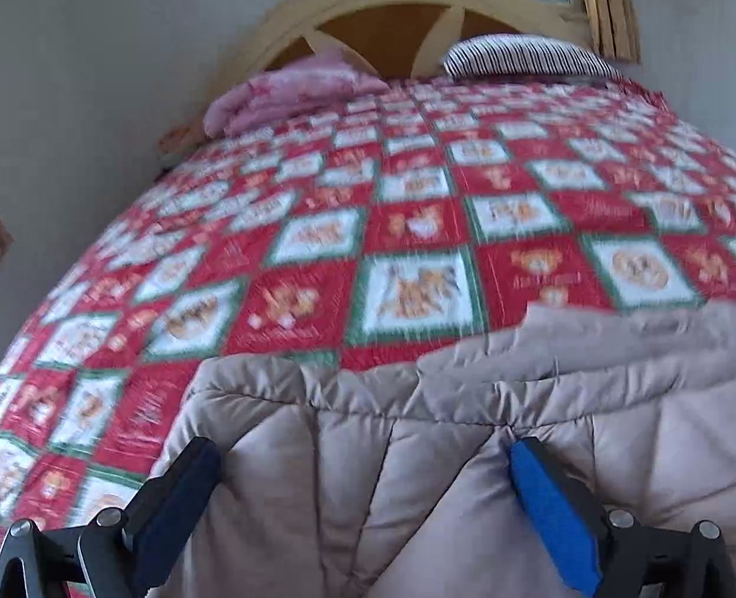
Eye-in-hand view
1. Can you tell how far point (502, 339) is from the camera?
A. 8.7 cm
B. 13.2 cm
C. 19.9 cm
B
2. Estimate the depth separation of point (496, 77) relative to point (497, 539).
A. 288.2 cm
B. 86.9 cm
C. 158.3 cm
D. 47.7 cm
B
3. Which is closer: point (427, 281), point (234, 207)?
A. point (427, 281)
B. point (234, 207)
A
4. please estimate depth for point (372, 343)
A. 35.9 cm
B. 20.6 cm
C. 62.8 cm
B
